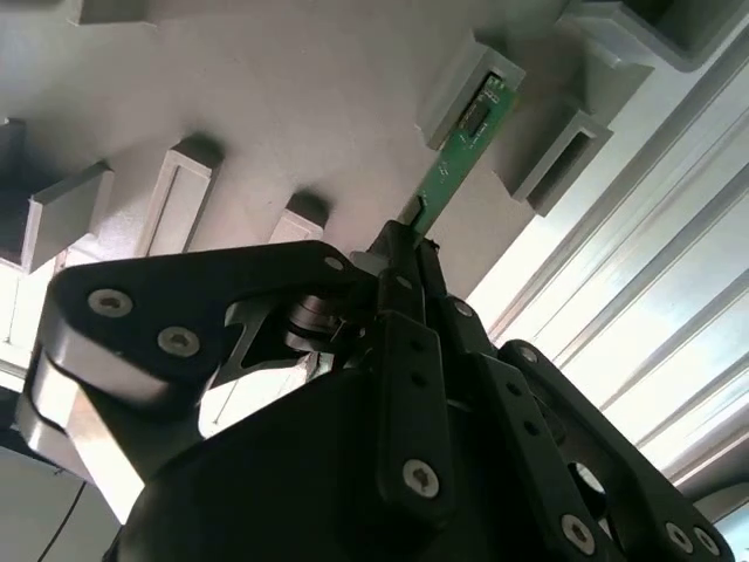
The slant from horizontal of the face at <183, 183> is 5°.
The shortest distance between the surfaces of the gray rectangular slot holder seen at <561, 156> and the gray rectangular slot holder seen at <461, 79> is 2cm.
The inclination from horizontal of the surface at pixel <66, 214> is 87°.
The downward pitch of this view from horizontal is 58°.
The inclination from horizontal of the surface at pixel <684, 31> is 89°.
